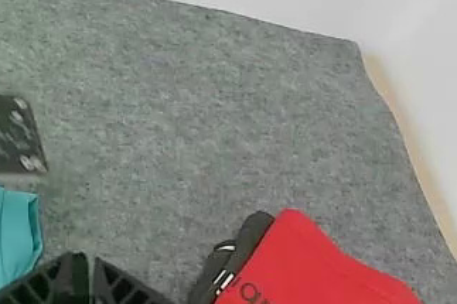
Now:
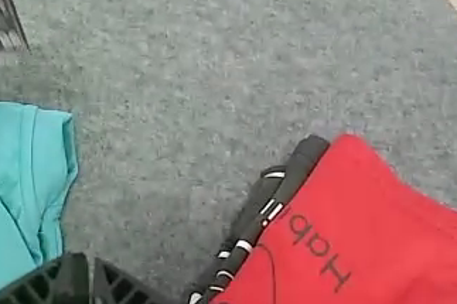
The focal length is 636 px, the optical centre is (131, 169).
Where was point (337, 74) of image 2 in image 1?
[279, 156]
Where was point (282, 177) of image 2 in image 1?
[232, 250]
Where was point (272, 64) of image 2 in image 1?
[220, 148]
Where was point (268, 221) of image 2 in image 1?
[220, 290]
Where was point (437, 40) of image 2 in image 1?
[368, 125]
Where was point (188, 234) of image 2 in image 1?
out of view
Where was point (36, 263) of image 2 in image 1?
out of view
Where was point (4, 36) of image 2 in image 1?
moved
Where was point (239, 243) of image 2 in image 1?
out of view
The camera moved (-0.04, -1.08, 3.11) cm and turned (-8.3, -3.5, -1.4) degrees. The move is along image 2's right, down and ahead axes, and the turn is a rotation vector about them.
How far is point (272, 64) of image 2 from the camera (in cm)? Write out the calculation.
Match in image 1: (220, 148)
Lens distortion: small
Without the rotation = (220, 148) rotated by (8.3, 3.5, 1.4) degrees = (263, 57)
Shift in x = 263 - 272 = -9 px, too small to triangulate
Depth ≈ 48.7 cm
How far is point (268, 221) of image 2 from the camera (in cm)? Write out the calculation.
Match in image 1: (220, 290)
Lens distortion: small
Without the rotation = (220, 290) rotated by (8.3, 3.5, 1.4) degrees = (256, 200)
Shift in y = 200 - 221 = -21 px
Pixels from centre = 200 - 169 = 31 px
Depth = (focal length · move down - pixels from centre · move ahead) / shift = (636 · (-1.08) - 31 · 3.11) / (-21) = (-686.88 - 96.41) / (-21) = -783.29 / (-21) = 37.3 cm
